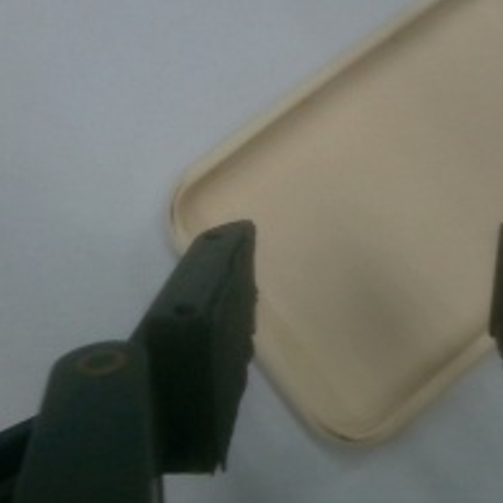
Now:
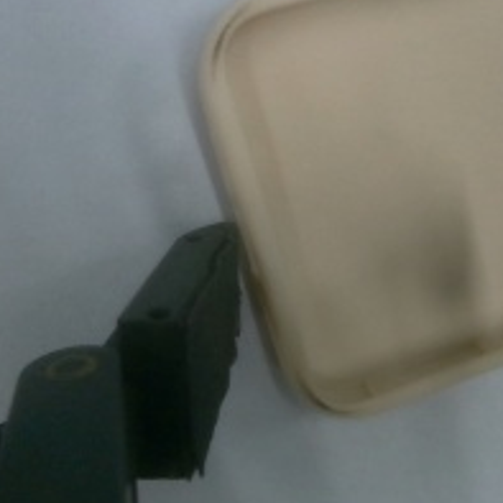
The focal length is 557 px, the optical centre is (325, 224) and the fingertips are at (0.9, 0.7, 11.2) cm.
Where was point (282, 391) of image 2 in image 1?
[300, 428]
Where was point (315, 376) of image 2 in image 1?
[325, 413]
